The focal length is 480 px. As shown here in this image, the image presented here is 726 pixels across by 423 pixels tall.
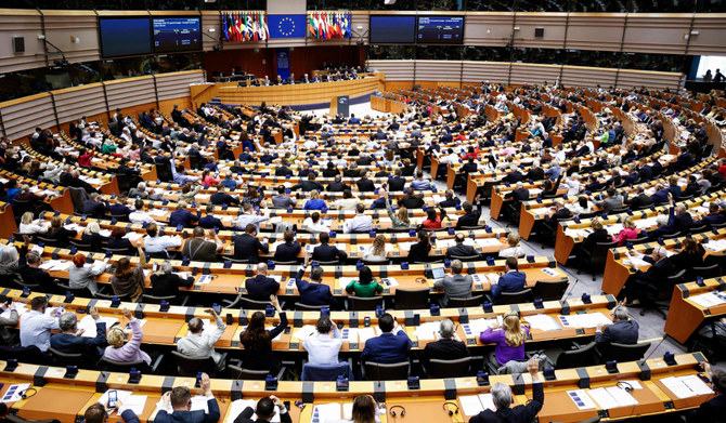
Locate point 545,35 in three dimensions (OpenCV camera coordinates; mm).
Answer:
(13272, -12839, 34719)

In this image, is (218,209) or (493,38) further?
(493,38)

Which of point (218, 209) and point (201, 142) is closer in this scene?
point (218, 209)

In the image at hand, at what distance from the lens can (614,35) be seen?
104 feet

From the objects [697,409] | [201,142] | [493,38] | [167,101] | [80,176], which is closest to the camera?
[697,409]

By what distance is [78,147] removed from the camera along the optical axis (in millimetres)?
17844

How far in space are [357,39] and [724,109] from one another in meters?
23.9

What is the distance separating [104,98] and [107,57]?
205 centimetres

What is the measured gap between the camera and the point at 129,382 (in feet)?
19.0

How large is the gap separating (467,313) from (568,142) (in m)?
15.0

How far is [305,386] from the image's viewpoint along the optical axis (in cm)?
571

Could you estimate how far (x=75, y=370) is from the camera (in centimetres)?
588

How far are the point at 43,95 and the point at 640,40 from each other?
3368cm

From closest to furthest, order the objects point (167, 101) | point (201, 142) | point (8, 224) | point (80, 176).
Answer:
point (8, 224)
point (80, 176)
point (201, 142)
point (167, 101)

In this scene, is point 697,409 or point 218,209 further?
point 218,209

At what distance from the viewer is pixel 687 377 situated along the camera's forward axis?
608cm

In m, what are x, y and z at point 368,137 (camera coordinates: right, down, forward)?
(0.27, -3.37, 21.86)

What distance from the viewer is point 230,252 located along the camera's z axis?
9.65 metres

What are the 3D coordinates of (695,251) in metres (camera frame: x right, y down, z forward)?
(6.06, 0.73, 8.72)

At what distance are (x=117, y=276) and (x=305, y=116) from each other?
18.4 meters

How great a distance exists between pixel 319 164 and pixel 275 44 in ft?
65.2

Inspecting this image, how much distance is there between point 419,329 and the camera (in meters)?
7.04

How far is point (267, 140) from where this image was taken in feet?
71.6
